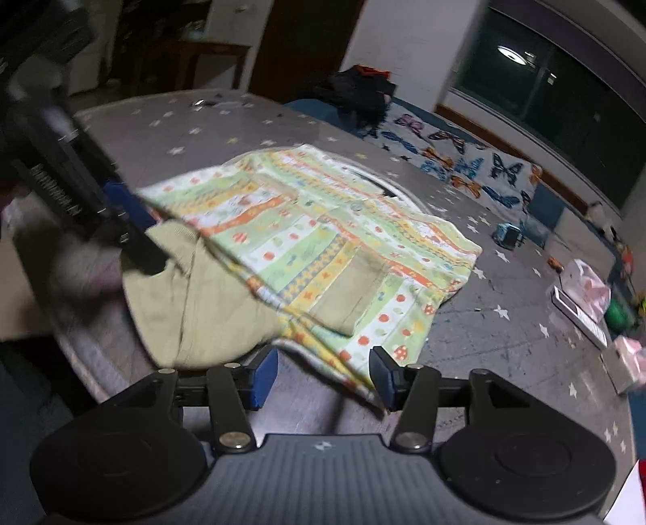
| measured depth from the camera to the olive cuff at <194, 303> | 18 cm |
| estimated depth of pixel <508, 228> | 45 cm |
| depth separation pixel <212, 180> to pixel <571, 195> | 141 cm |
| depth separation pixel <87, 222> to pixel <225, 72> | 220 cm |
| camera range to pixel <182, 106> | 52 cm |
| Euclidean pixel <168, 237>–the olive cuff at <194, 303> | 6 cm |
